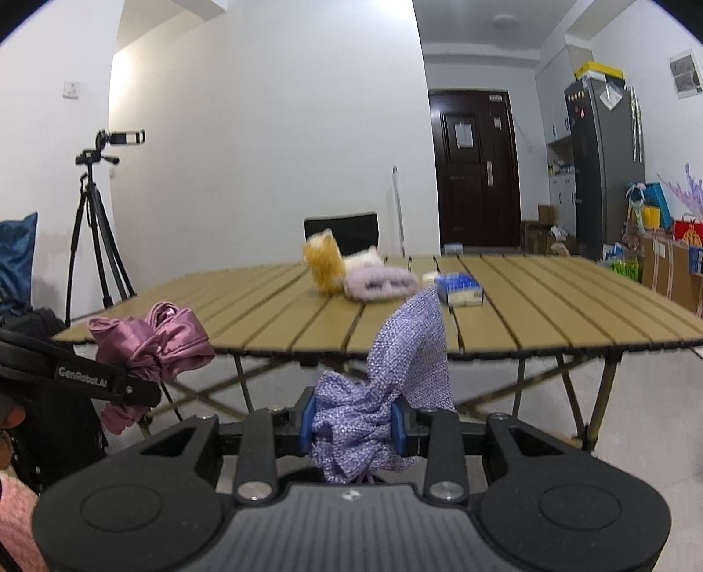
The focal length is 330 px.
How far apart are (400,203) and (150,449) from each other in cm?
200.2

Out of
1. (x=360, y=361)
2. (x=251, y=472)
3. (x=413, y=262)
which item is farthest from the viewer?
(x=413, y=262)

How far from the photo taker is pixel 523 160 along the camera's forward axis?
3.515 meters

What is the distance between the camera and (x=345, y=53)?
63.48 inches

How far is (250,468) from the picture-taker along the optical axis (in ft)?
0.211

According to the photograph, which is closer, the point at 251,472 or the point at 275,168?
the point at 251,472

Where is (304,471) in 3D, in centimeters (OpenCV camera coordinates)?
(-7.5, 23.6, 45.9)

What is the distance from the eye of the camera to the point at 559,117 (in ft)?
8.908

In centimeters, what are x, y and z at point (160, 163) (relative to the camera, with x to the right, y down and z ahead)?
(-154.3, -123.9, 206.9)

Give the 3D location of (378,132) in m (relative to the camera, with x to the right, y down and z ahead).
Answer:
(0.152, -1.136, 1.776)

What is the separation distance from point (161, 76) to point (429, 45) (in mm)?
3198

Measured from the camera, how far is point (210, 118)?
1.893 meters

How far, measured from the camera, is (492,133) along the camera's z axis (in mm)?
3494

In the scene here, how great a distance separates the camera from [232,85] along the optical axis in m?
1.786

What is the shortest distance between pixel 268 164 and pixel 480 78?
132.74 inches

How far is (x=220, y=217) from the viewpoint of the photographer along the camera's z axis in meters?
2.136

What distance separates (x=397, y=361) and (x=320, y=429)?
0.139 feet

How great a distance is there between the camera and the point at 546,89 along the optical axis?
2.809 metres

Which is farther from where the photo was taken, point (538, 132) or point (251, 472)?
point (538, 132)

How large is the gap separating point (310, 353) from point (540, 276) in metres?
0.464

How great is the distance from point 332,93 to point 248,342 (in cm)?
199.2

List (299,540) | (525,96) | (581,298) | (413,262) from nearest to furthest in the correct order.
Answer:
(299,540)
(581,298)
(413,262)
(525,96)

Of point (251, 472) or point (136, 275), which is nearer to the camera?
point (251, 472)
